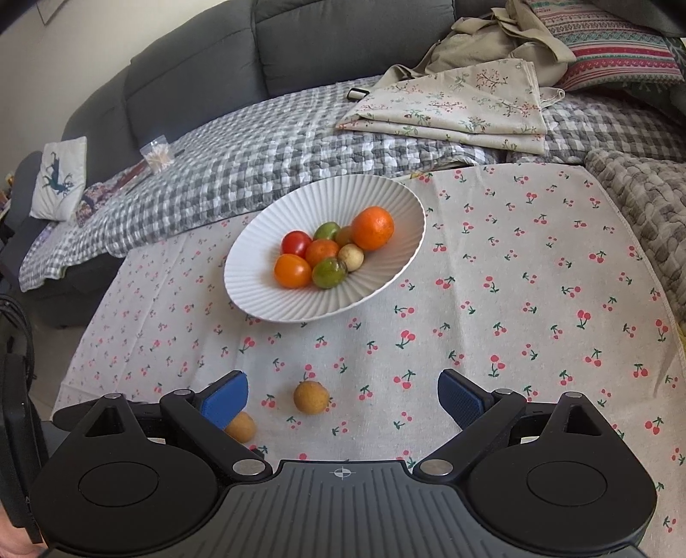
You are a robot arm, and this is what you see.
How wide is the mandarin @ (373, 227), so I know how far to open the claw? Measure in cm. About 4.4 cm.
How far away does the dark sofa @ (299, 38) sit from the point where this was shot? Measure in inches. About 26.1 in.
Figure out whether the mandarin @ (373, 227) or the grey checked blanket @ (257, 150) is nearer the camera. The mandarin.
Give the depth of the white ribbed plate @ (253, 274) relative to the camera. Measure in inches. About 13.1 in.
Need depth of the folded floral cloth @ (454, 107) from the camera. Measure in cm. About 41.2 cm.
